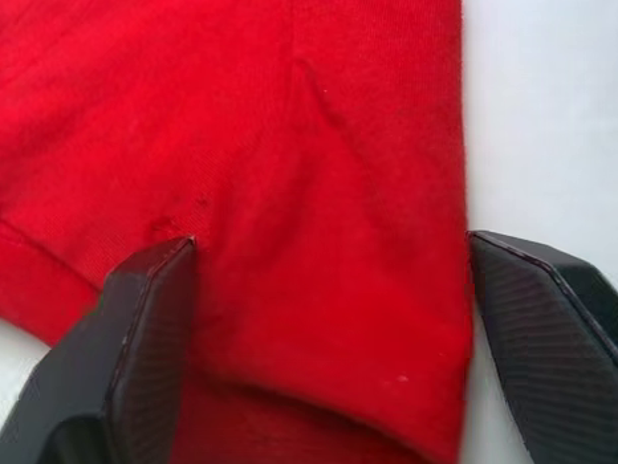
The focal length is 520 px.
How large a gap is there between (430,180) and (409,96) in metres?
0.02

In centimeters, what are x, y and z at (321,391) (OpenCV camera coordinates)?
(0.2, 2.4, 8.0)

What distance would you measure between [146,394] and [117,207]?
0.05 metres

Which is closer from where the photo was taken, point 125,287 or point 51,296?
point 125,287

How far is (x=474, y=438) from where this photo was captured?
0.10 m

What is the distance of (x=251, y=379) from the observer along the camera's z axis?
84 millimetres

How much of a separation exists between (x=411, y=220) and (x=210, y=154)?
0.04m

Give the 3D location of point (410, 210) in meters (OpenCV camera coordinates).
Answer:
(0.017, -0.004, 0.090)

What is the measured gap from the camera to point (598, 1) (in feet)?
0.39

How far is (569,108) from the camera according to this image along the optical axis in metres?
0.11

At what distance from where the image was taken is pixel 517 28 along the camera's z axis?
0.12m

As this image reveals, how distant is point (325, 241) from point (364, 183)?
1.3cm

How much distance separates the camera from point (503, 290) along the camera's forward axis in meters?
0.08

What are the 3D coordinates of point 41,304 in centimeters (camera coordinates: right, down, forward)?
(-5.1, 1.4, 9.7)

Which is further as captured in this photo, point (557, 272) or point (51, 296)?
point (51, 296)

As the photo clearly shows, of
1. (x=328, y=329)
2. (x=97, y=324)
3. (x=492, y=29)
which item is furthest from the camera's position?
(x=492, y=29)

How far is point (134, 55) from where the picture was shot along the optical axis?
0.12m

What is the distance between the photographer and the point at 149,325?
0.216 ft

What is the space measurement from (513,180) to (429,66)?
1.13 inches

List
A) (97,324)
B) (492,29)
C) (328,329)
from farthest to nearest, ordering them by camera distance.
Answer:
(492,29) > (328,329) > (97,324)

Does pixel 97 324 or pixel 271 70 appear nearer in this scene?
pixel 97 324

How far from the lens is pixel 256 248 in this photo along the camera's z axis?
3.66 inches
